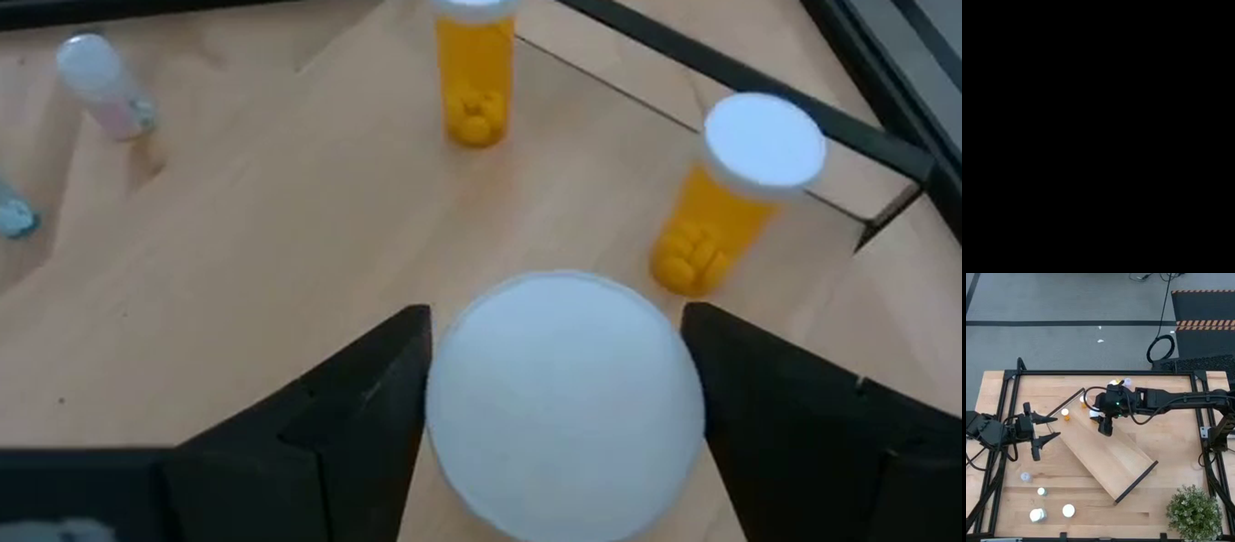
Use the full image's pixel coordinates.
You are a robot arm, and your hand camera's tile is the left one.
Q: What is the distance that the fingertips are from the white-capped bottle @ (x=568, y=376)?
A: 0.7 inches
